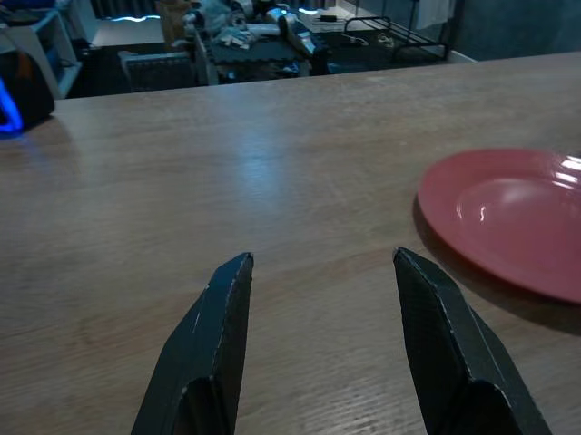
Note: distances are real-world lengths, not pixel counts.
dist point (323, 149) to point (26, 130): 0.369 m
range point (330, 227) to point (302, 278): 0.064 m
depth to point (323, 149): 0.434 m
